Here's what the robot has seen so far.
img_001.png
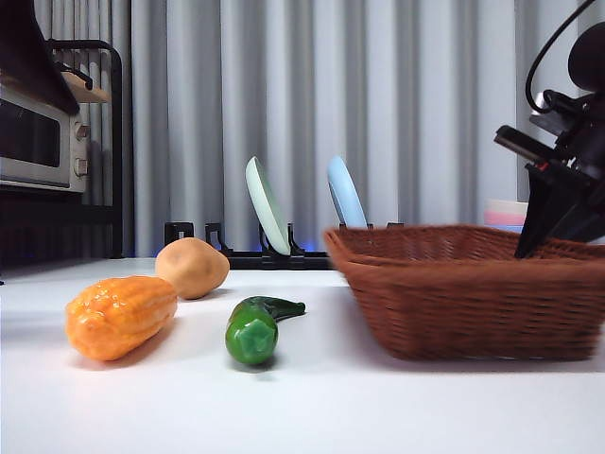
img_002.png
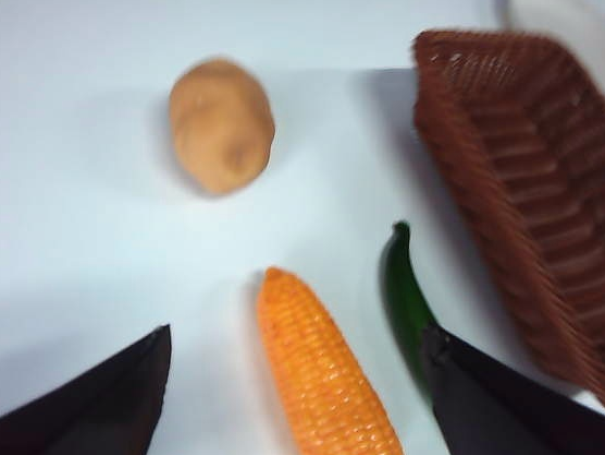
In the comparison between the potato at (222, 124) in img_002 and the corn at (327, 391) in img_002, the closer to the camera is the corn.
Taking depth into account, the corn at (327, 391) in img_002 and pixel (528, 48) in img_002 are 36.4cm apart.
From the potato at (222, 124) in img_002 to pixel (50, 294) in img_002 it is 13.2cm.
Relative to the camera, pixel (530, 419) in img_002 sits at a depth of 8.3cm.
